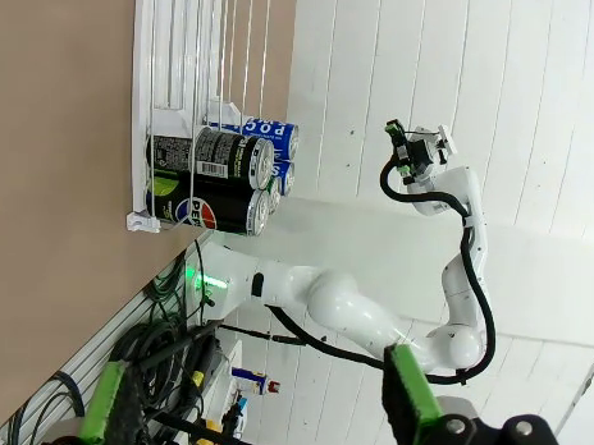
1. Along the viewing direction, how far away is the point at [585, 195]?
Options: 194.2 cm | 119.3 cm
194.2 cm
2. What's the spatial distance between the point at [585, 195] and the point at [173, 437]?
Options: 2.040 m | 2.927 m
2.040 m
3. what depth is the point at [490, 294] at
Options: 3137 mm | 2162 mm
2162 mm
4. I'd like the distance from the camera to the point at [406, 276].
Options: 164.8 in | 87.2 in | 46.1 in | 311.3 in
87.2 in
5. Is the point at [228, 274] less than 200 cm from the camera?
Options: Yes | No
Yes
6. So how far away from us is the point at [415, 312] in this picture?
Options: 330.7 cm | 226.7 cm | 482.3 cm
226.7 cm
